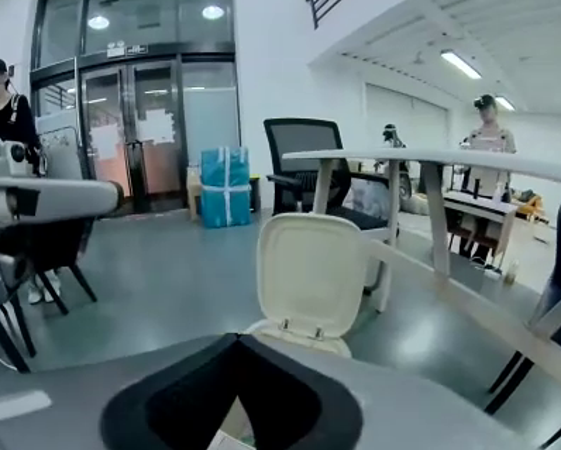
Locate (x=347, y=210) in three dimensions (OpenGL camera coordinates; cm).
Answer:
(38.5, 8.1, -123.5)

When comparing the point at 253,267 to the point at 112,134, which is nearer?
the point at 253,267

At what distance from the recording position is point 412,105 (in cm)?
423.0

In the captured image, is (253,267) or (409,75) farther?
(409,75)

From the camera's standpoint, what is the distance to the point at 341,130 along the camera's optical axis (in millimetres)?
3623

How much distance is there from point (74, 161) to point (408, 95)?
6.479 meters

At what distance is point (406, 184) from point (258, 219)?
244.7 cm

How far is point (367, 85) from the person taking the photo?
12.132ft

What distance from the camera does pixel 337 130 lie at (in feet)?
4.255

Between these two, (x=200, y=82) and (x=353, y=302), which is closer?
(x=353, y=302)

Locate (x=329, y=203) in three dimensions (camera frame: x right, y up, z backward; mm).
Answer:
(296, 128, -1311)

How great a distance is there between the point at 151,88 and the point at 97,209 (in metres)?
3.733

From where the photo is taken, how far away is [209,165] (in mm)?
2152

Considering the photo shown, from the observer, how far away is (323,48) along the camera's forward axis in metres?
2.691

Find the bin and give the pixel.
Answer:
[282,336]

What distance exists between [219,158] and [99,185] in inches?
86.99

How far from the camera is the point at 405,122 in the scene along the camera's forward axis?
13.922ft

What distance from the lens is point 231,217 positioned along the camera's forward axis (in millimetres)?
2422
